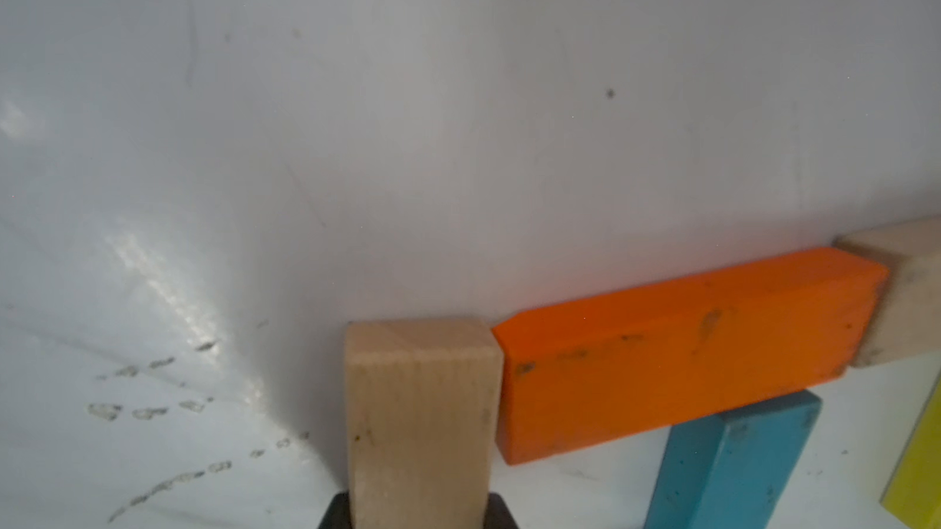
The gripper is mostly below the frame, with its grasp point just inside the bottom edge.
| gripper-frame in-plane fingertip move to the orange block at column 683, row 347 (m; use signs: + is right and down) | [0.05, -0.04] |
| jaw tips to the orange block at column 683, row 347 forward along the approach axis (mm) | 6 |
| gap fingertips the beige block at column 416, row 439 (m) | 0.03 |
